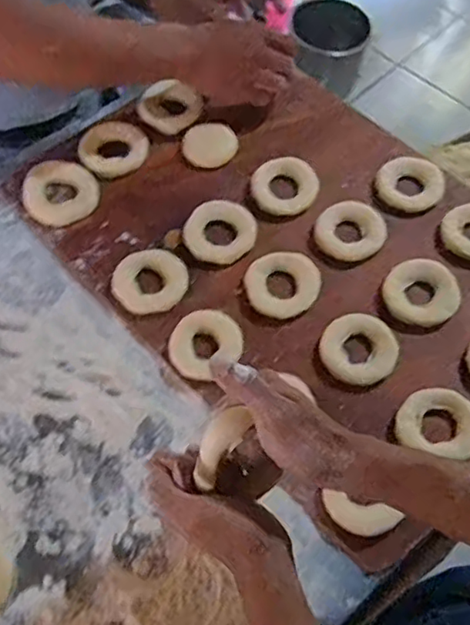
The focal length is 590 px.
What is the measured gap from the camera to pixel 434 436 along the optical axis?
56.6 centimetres

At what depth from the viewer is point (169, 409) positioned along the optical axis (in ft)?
1.88

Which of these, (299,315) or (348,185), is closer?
(299,315)

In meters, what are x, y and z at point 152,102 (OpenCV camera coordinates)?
(-0.104, -0.262, 0.751)

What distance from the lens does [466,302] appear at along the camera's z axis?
2.117 feet

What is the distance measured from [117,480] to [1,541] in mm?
112

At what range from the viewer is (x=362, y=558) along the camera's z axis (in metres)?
0.51

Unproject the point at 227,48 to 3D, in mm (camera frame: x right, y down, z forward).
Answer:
(-10, -316, 726)

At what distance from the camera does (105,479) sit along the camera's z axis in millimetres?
541

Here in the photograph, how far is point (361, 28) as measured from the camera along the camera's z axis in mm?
1970

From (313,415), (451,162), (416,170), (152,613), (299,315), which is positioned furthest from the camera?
(451,162)

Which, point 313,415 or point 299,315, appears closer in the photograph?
point 313,415

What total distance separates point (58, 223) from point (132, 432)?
10.41 inches

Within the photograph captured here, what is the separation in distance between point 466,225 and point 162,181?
358 millimetres

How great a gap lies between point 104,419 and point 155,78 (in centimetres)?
43.3

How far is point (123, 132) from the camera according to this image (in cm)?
73.7

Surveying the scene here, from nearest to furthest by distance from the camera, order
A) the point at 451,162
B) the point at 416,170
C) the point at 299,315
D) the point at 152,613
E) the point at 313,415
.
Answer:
the point at 313,415, the point at 152,613, the point at 299,315, the point at 416,170, the point at 451,162

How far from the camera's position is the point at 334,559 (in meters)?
0.51

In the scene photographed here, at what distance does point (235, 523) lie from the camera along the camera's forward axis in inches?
15.48

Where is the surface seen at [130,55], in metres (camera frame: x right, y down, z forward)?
(-0.129, -0.315, 0.737)

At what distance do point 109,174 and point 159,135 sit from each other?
0.303ft

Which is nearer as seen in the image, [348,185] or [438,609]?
[438,609]

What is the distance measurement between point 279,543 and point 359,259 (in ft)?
1.14
